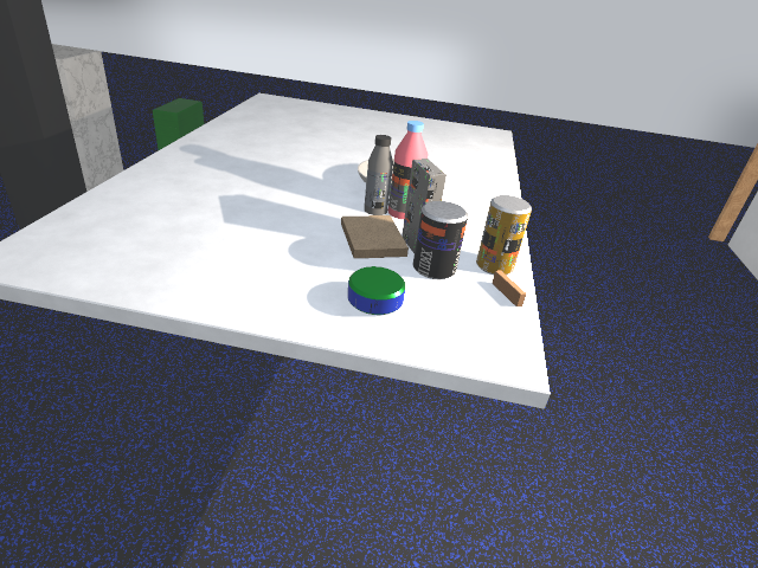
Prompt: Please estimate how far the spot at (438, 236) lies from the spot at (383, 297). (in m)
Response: ~0.144 meters.

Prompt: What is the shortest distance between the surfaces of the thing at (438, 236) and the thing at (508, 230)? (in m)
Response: ~0.042 meters.

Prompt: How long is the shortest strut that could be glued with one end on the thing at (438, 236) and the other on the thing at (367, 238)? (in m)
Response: ~0.018 meters.

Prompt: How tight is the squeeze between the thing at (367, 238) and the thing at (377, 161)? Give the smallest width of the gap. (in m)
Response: ~0.036 meters.

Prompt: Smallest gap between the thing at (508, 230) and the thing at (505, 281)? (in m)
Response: ~0.019 meters.

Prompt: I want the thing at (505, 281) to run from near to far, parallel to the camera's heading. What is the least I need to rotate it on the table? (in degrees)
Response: ~27°.

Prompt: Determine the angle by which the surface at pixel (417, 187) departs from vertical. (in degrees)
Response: ~0°.

